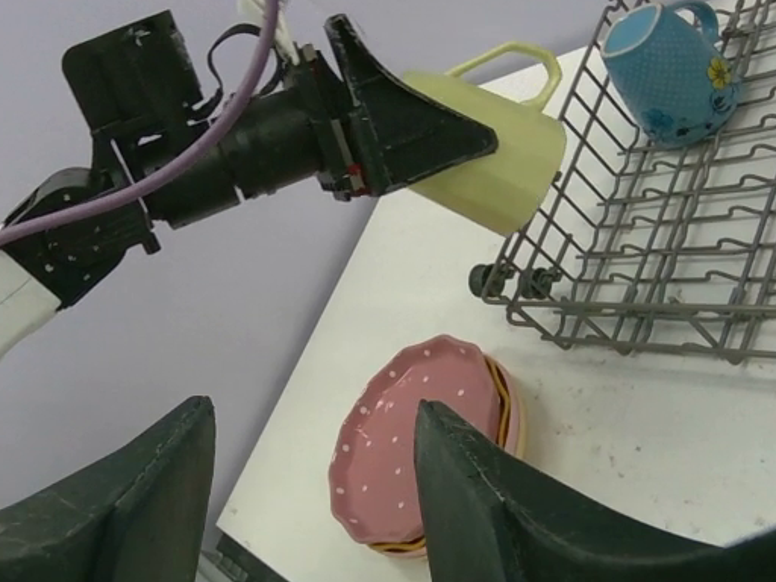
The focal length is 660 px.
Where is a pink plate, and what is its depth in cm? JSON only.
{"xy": [435, 370], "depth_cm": 61.2}
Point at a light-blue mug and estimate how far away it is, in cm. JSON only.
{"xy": [672, 75], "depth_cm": 52.2}
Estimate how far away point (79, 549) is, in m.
0.07
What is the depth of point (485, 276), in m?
0.56
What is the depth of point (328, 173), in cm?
40.1
